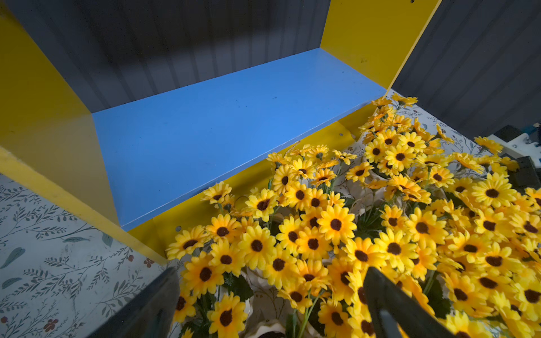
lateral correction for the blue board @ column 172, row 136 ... left
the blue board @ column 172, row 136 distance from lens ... 10.8 inches
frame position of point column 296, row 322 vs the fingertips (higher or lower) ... lower
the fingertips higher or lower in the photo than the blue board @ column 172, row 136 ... lower
